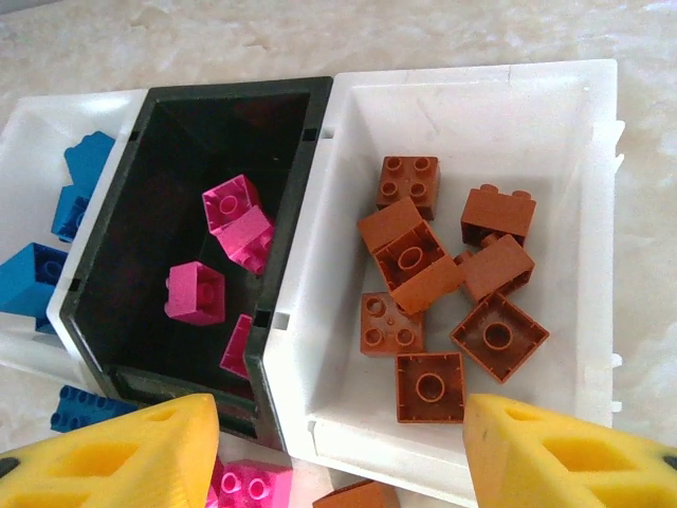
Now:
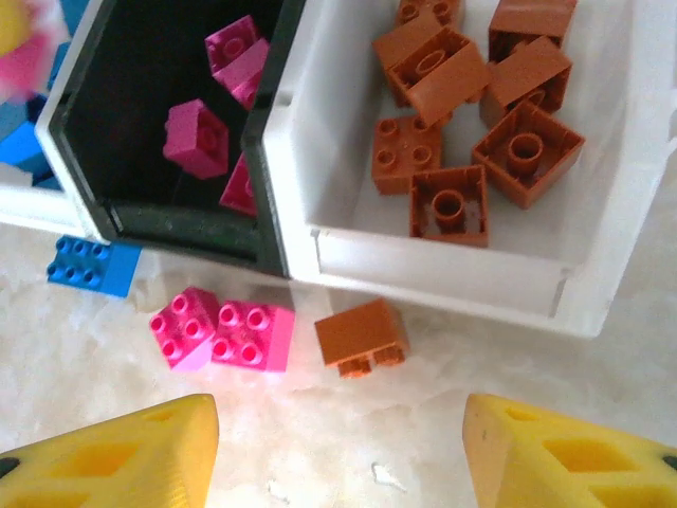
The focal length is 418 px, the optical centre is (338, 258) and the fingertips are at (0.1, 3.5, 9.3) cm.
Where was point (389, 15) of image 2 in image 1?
[372, 183]
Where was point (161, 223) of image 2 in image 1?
[164, 393]
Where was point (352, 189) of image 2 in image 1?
[343, 353]
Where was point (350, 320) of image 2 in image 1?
[346, 503]
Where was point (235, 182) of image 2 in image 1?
[233, 345]
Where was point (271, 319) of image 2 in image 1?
[271, 488]
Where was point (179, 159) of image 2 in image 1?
[180, 317]
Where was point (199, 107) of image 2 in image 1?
[197, 267]
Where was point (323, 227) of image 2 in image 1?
[319, 415]
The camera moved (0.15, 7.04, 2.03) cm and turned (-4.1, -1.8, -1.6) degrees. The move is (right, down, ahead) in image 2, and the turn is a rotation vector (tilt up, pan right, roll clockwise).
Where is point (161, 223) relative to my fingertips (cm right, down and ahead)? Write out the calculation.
Match in image 1: (164, 393)
Lens distortion: small
Without the rotation = (164, 393) rotated by (4.1, 1.8, 1.6) degrees = (179, 355)
Parallax in y = 355 - 223 = 132 px
Pixels from centre = 355 - 258 = 97 px
Depth = (focal length * move down - pixels from centre * move ahead) / parallax = (418 * 7.04 - 97 * 2.03) / 132 = (2942.72 - 196.91) / 132 = 2745.81 / 132 = 20.8 cm
Right of the camera = (x - centre x) * depth / focal length = (161 - 338) * 20.8 / 418 = -8.8 cm
Down from the camera = (y - centre y) * depth / focal length = (223 - 258) * 20.8 / 418 = -1.7 cm
Offset = (right, down, depth) - fingertips = (-8.8, -1.7, 20.8) - (0.1, 3.5, 9.3) = (-8.9, -5.2, 11.5) cm
Would closing now pinch that exact spot? no
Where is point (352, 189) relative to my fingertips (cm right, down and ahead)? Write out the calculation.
Match in image 1: (343, 353)
Lens distortion: small
Without the rotation = (343, 353) rotated by (4.1, 1.8, 1.6) degrees = (354, 322)
Parallax in y = 322 - 189 = 133 px
Pixels from centre = 322 - 258 = 64 px
Depth = (focal length * move down - pixels from centre * move ahead) / parallax = (418 * 7.04 - 64 * 2.03) / 133 = (2942.72 - 129.92) / 133 = 2812.8 / 133 = 21.1 cm
Right of the camera = (x - centre x) * depth / focal length = (352 - 338) * 21.1 / 418 = 0.7 cm
Down from the camera = (y - centre y) * depth / focal length = (189 - 258) * 21.1 / 418 = -3.5 cm
Offset = (right, down, depth) - fingertips = (0.7, -3.5, 21.1) - (0.1, 3.5, 9.3) = (0.6, -7.0, 11.8) cm
Would closing now pinch that exact spot? no
